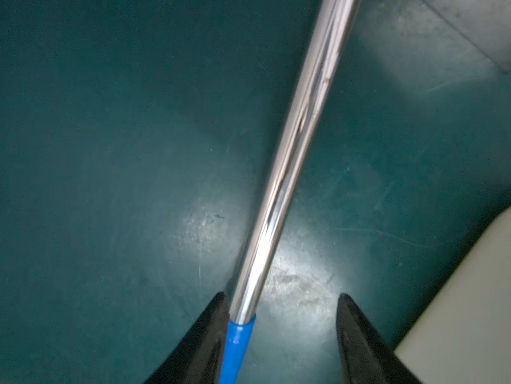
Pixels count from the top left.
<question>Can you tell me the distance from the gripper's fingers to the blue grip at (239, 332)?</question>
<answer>About 83 mm.</answer>
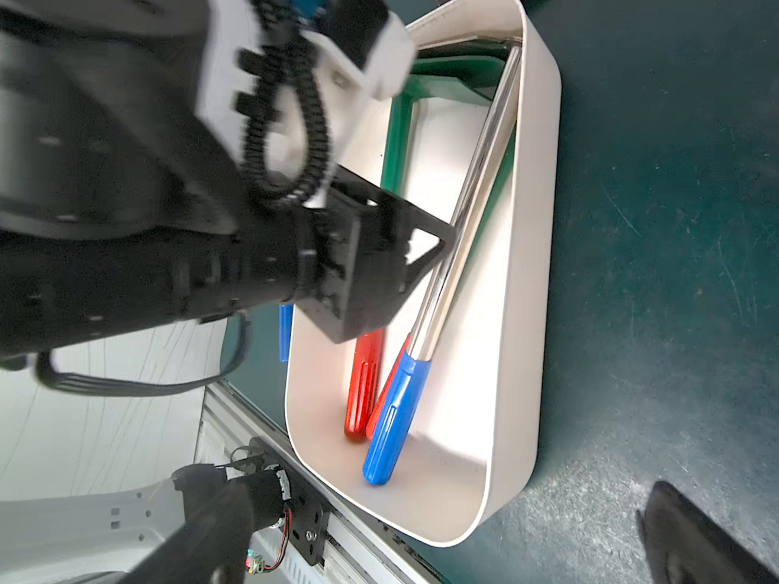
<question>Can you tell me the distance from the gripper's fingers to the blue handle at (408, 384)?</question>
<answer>About 238 mm.</answer>
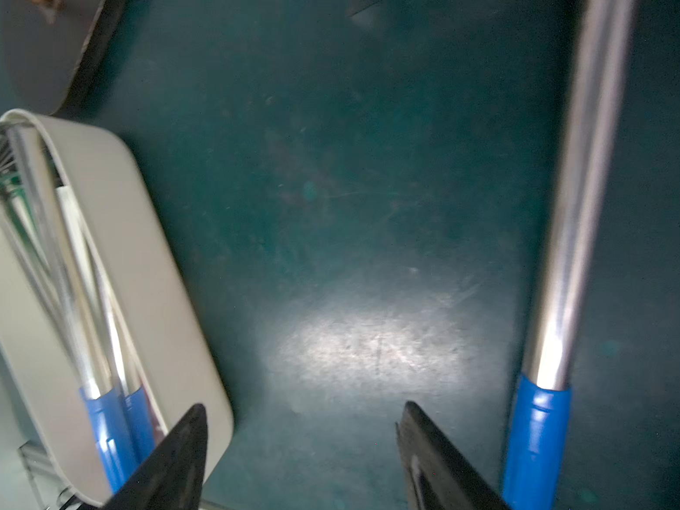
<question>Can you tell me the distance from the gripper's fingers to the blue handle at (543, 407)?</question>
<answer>About 167 mm.</answer>
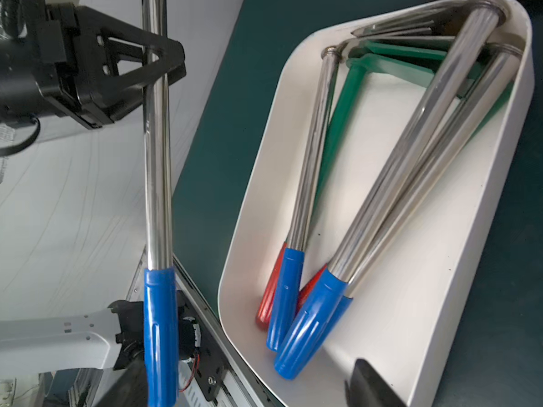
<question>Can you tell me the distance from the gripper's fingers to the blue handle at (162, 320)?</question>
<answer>About 166 mm.</answer>
